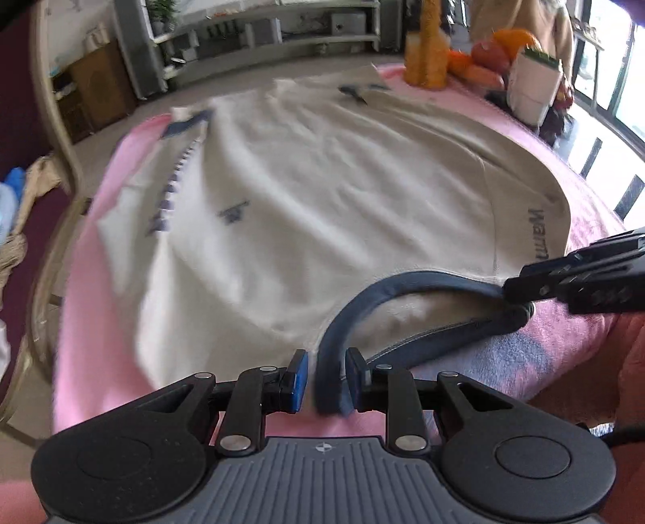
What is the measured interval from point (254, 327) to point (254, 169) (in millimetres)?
187

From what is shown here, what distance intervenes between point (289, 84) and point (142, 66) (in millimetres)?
1889

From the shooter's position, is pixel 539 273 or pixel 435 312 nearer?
pixel 539 273

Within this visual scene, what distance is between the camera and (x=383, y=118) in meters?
0.36

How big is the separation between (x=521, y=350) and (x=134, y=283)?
0.30 meters

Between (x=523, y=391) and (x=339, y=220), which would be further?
(x=339, y=220)

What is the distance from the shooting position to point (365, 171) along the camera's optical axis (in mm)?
288

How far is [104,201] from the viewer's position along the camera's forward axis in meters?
0.31

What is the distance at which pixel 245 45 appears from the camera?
1.53 metres

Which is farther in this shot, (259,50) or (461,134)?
(259,50)

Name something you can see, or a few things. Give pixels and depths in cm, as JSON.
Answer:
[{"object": "cream sweatshirt", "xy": [306, 194], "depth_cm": 27.0}, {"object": "orange bottle", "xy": [427, 53], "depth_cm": 38.4}, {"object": "pink cloth-covered table", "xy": [101, 290], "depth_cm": 22.5}, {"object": "white container", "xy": [532, 85], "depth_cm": 33.0}, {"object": "navy collar", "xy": [387, 290], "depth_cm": 19.3}]

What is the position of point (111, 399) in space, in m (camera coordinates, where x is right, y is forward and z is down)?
(-0.159, 0.169, 0.086)

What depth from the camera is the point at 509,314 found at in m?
0.17

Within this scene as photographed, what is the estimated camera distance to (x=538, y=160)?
24.9 centimetres

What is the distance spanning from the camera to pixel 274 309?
0.670 ft

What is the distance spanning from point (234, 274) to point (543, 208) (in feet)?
1.01

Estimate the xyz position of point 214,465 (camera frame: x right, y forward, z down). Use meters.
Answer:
(-0.023, 0.051, 0.038)

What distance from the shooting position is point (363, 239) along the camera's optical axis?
0.23 m
